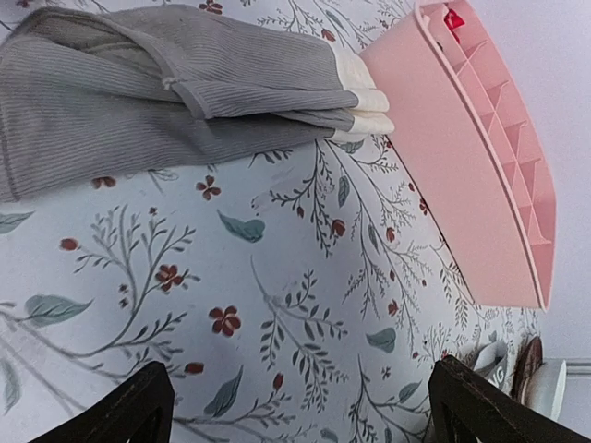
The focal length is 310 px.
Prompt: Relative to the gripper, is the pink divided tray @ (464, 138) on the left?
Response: no

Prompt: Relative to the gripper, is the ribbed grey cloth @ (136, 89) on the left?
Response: yes

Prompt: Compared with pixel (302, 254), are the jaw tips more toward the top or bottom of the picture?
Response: bottom

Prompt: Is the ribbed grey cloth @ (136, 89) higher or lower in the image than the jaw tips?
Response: higher

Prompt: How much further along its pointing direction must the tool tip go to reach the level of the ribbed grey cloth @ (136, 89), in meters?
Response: 0.075 meters

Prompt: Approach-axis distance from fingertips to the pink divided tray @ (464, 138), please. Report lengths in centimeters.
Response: 13.9 centimeters

